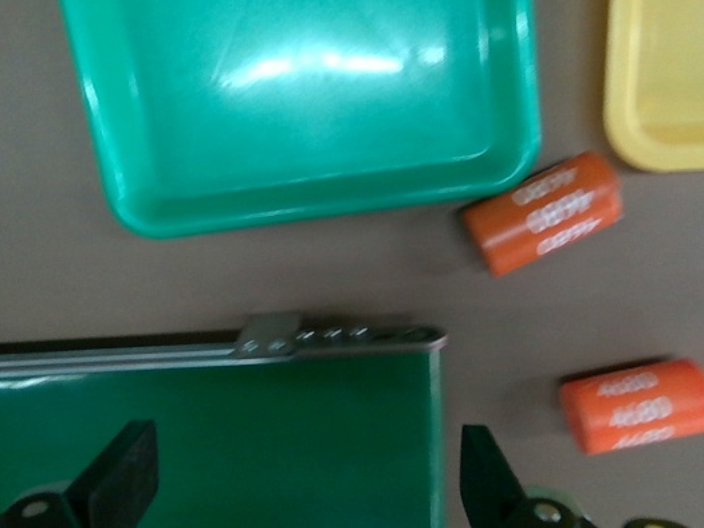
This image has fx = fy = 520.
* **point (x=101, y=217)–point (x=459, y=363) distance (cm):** 25.3
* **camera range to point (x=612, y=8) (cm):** 27.1
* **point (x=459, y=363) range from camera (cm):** 35.4
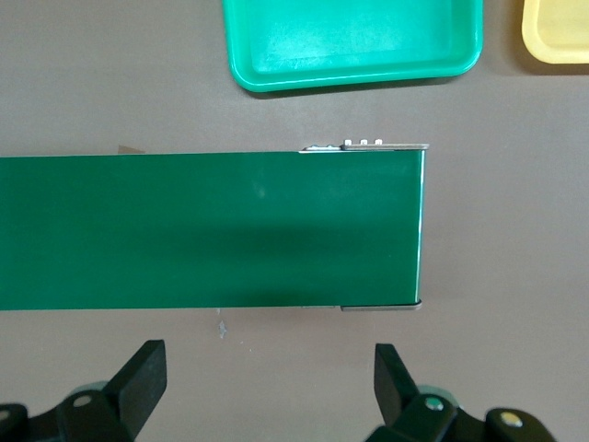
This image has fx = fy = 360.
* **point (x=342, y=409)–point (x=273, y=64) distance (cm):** 41.8
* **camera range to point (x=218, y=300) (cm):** 34.6
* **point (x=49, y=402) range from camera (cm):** 44.7
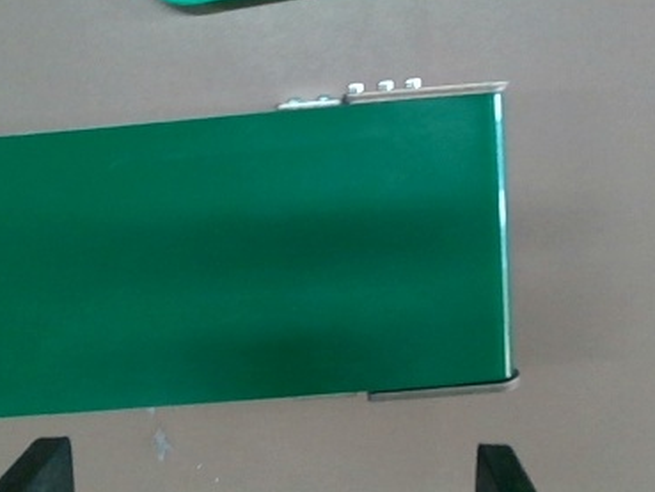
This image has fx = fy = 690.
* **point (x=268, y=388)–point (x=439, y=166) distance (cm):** 14.5
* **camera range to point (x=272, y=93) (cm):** 40.0
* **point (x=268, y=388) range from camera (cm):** 36.4
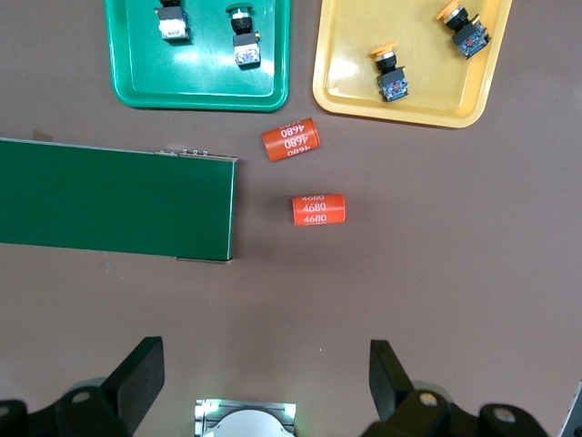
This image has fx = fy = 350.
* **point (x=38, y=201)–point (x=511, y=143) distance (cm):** 73.0
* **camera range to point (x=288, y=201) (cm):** 58.6
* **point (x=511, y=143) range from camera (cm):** 57.2
